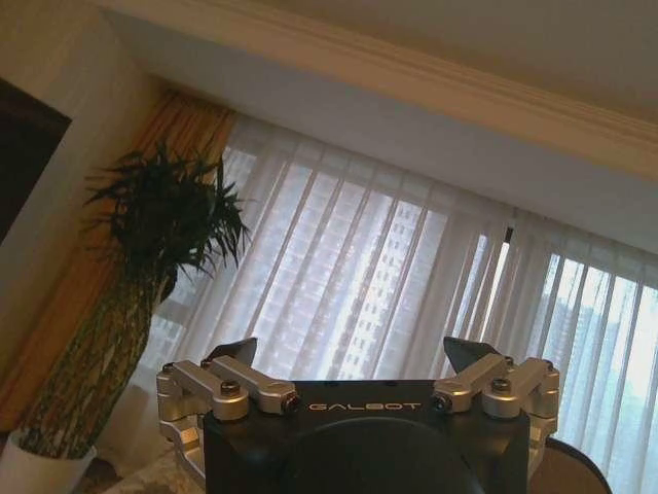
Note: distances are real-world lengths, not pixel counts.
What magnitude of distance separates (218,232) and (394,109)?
107.8 cm

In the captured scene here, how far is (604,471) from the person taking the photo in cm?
228.2

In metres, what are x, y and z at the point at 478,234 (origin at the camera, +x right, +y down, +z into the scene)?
(0.965, -0.117, 2.637)

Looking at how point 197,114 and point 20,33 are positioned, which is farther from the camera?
point 197,114

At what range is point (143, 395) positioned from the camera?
2.42 meters

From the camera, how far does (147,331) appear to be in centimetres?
179.9

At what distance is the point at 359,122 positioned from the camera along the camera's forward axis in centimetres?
217.3

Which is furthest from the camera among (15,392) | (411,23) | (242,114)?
(242,114)

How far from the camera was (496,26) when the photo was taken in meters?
1.57

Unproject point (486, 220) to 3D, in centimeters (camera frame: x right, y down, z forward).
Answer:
(102.8, -20.6, 265.9)

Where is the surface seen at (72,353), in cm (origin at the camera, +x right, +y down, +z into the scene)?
(-107.0, 42.1, 166.7)

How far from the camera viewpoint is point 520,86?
1796 mm

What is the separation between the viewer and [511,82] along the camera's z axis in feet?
5.90

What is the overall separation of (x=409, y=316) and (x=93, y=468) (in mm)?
1990

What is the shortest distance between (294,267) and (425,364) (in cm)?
100.0

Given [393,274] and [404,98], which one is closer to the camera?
[404,98]

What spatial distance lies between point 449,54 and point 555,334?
1.79m

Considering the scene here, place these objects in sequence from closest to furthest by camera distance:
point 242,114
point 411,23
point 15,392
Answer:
point 411,23 < point 15,392 < point 242,114

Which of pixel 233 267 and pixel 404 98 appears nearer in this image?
pixel 404 98

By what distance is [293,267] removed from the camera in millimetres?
2580

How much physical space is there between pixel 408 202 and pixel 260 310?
1185 millimetres

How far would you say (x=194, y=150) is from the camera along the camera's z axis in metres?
2.57

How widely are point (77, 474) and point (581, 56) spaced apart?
261.0cm
